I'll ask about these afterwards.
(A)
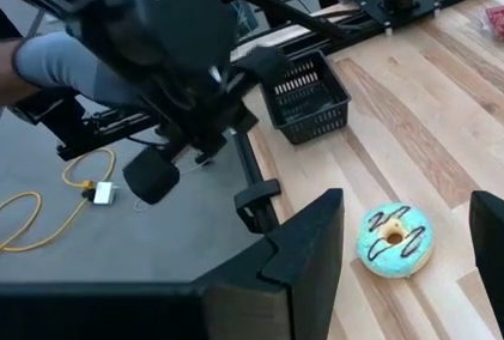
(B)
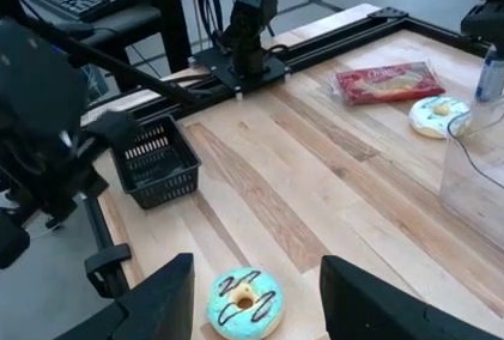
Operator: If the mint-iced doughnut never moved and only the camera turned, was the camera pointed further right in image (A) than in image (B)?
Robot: No.
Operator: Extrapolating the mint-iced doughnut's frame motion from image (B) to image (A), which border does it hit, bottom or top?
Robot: Top.
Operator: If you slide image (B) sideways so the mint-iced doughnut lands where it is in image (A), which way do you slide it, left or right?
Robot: Right.
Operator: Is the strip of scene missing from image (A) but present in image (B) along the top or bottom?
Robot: Top.
